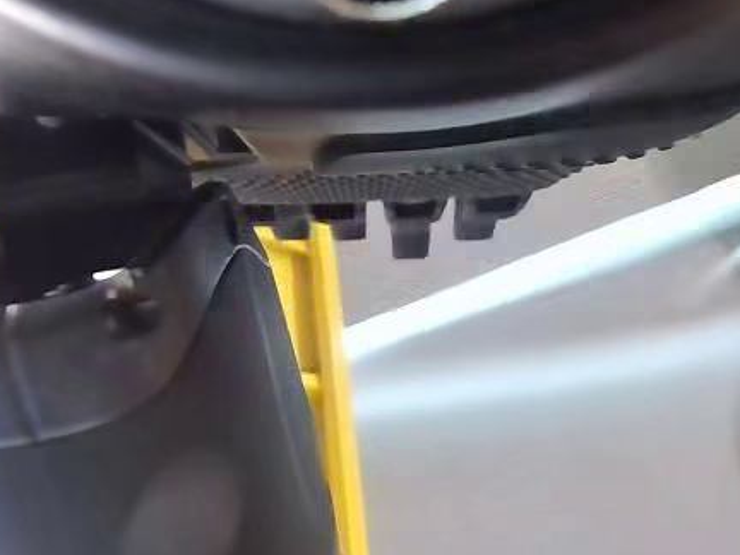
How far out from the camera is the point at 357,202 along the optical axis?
0.09m

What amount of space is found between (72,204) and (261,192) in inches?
1.08

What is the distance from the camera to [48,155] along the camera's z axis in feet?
0.20

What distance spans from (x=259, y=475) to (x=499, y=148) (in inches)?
2.16

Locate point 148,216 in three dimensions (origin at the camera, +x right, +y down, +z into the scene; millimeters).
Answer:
(-28, -8, 63)

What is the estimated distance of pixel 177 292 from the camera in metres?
0.06

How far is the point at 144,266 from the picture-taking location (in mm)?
60

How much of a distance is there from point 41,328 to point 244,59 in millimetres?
38

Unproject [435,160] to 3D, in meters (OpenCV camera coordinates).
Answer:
(0.009, -0.015, 0.070)

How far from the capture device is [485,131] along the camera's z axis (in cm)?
6.1

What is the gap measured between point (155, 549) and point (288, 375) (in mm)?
30

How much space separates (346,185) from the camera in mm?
80

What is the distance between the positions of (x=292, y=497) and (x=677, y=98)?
0.07m

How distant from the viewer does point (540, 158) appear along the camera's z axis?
71 millimetres

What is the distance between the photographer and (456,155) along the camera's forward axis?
6.8 cm

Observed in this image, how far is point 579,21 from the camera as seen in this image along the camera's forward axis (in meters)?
0.06

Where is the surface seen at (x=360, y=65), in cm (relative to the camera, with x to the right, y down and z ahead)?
(-0.1, -2.3, 5.6)

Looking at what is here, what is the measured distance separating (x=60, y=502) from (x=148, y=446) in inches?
0.51
